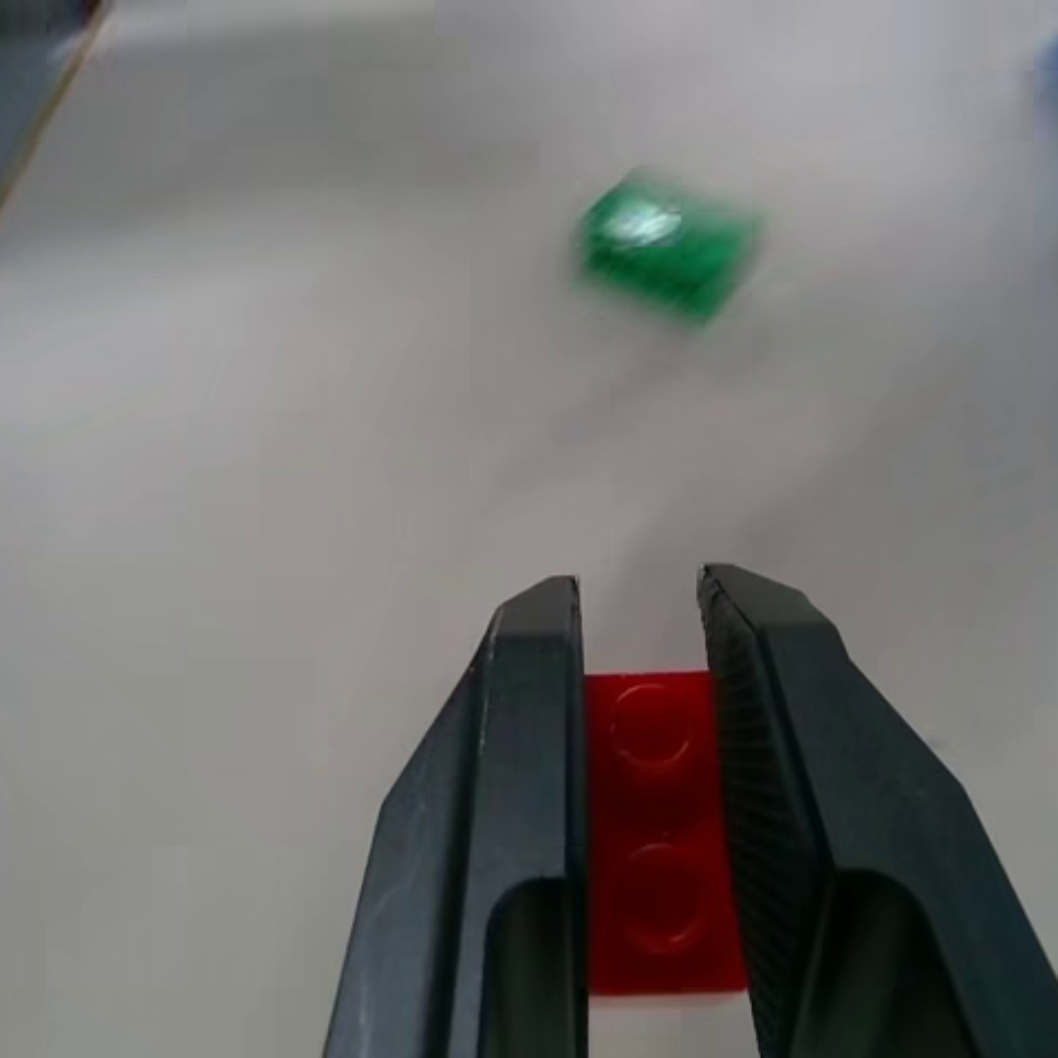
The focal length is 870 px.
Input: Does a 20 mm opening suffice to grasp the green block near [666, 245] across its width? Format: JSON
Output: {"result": false}
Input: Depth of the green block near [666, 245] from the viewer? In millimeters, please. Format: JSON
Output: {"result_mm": 186}
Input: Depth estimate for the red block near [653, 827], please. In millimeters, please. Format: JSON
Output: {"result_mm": 85}
